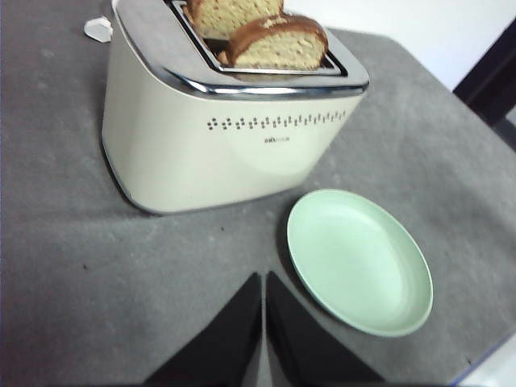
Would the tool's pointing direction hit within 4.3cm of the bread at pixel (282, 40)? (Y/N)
N
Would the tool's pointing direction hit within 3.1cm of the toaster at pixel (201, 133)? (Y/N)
N
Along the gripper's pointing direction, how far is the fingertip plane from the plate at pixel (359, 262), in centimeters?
30.8cm
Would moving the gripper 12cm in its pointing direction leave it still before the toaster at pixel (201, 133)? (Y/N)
Y
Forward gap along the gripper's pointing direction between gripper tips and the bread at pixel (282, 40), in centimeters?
23.3cm
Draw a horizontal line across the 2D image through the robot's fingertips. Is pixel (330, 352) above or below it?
below
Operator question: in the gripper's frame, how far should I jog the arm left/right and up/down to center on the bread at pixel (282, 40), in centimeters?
right by 1.5cm, up by 8.4cm
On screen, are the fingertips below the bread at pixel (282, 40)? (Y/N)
Y
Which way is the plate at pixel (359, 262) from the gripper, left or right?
right
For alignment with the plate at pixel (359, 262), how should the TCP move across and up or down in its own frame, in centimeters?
right by 12.2cm, down by 17.8cm
